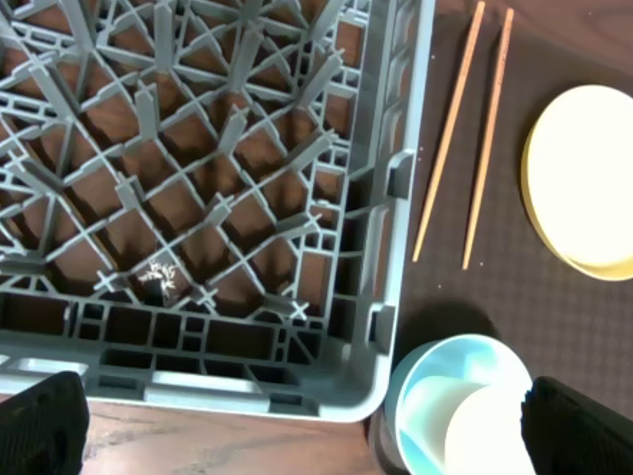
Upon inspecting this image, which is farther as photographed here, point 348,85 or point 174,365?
point 348,85

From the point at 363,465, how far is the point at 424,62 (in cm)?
30.3

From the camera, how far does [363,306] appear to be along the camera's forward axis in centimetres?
30.5

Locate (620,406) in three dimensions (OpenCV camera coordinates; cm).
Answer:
(29.0, 16.2, 44.8)

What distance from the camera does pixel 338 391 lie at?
290 millimetres

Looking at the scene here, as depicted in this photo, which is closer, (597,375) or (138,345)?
(138,345)

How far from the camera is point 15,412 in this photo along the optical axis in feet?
0.24

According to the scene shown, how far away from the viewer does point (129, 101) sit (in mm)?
329

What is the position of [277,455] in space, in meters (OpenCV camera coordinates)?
(-0.029, 0.164, 0.350)

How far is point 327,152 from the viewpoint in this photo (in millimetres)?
367

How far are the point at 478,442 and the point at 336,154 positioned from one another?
0.23 m

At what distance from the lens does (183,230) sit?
0.34 meters

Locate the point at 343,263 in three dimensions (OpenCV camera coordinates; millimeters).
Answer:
(20, 19, 354)

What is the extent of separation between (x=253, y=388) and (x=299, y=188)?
0.16m

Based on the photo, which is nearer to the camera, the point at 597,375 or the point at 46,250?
the point at 46,250

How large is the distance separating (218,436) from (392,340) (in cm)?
15.6

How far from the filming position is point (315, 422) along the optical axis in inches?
14.20

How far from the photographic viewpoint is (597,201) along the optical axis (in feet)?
1.49

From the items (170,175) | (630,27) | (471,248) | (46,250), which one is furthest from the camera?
(630,27)

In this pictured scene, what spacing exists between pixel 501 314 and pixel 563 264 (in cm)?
8.4

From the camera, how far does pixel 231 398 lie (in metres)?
0.25

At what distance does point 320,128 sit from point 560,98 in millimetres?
234

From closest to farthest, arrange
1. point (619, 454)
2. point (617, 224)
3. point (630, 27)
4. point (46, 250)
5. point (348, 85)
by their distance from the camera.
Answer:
1. point (619, 454)
2. point (46, 250)
3. point (348, 85)
4. point (617, 224)
5. point (630, 27)
